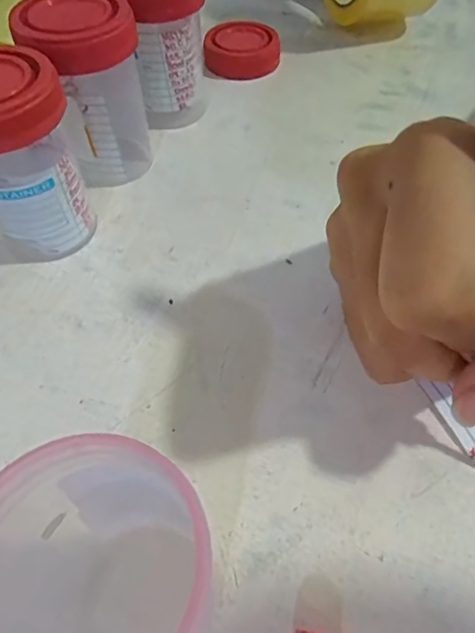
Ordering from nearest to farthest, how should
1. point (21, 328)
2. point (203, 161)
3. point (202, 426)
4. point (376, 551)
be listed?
point (376, 551) < point (202, 426) < point (21, 328) < point (203, 161)

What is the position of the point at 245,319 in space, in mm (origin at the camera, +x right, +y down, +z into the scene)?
(3, 1, 175)

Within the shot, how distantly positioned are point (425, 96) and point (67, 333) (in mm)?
219

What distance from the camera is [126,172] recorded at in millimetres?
213

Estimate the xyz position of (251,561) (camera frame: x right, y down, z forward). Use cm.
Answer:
(0.4, 6.4, 13.4)

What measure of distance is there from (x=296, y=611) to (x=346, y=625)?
0.013 m

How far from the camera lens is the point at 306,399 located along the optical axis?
15.8 cm

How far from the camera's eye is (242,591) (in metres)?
0.130

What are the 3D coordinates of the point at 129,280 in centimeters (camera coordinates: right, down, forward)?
(-4.1, -1.4, 18.6)

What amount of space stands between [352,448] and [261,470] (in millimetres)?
28

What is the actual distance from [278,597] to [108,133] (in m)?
0.172

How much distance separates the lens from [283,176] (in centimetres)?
21.7

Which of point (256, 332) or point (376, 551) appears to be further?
point (256, 332)

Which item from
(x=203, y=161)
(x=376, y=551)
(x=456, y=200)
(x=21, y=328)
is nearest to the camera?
(x=456, y=200)

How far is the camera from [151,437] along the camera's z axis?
0.502ft

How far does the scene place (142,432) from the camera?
6.07 inches

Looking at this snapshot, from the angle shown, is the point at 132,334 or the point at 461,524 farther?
the point at 132,334

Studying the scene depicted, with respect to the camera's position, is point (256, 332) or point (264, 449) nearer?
point (264, 449)

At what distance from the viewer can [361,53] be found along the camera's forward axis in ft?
0.900

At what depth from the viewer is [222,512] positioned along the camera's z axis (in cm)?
14.0

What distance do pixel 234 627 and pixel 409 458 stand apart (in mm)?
65

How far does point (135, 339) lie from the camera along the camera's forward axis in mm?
172

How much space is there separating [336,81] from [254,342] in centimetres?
17.3
